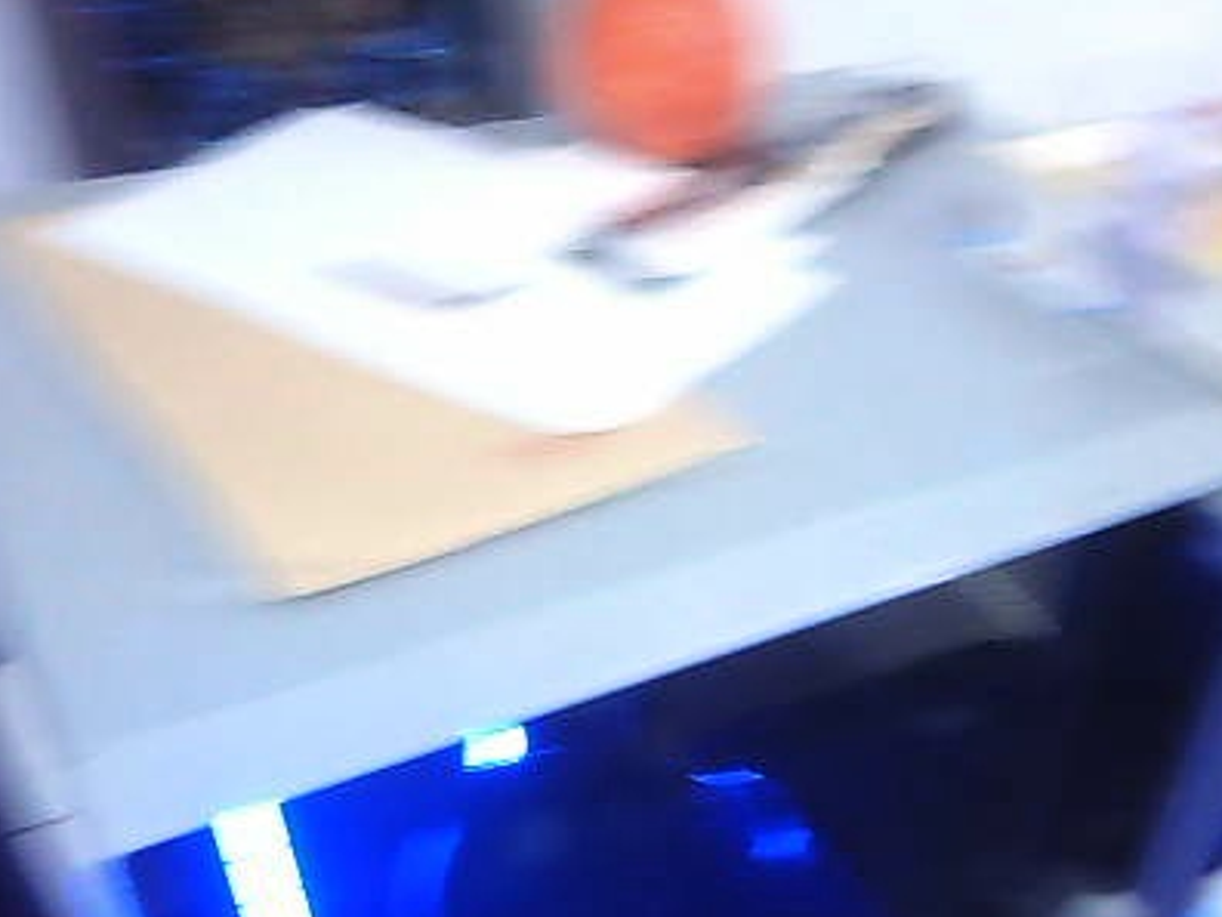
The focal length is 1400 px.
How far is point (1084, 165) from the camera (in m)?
0.463
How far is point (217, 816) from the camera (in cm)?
28.7
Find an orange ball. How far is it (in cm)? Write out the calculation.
Location: (661, 75)
Opposite edges: (567, 14), (763, 80)
Size in pixels = √((763 - 567)² + (80 - 14)²) = 207 px
True size ≈ 7.4 cm
Distance = focal length × true size / size in pixels = 1400 × 7.4 / 207 = 50.0 cm
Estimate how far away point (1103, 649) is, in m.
0.489
